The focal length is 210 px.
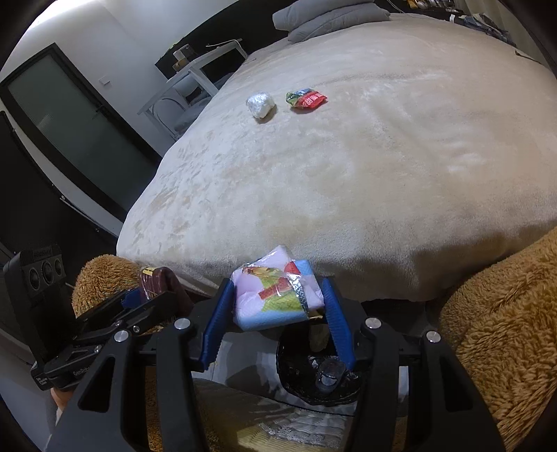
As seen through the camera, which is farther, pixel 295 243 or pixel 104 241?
pixel 104 241

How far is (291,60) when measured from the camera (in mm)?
586

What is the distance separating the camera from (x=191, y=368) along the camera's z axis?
0.201 feet

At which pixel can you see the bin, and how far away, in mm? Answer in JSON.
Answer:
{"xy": [296, 379], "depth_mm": 421}

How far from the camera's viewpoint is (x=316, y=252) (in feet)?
0.660

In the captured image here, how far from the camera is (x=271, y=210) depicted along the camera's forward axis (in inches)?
9.32

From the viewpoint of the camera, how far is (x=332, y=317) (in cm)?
9.2

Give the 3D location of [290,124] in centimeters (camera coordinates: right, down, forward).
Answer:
(2.3, -16.6, 30.4)

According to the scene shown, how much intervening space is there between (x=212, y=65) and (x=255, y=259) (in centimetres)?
222.4

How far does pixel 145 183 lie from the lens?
1518mm

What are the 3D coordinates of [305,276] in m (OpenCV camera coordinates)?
(0.017, 0.025, 0.115)

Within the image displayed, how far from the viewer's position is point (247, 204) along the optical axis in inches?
10.08

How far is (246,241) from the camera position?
9.33 inches

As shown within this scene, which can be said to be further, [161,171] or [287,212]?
[161,171]

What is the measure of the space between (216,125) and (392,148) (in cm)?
40.6

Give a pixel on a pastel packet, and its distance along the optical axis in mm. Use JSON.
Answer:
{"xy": [275, 296], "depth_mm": 106}

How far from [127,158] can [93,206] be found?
1.683 ft

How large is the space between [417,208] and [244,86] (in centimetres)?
69.7

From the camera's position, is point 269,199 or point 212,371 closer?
point 269,199
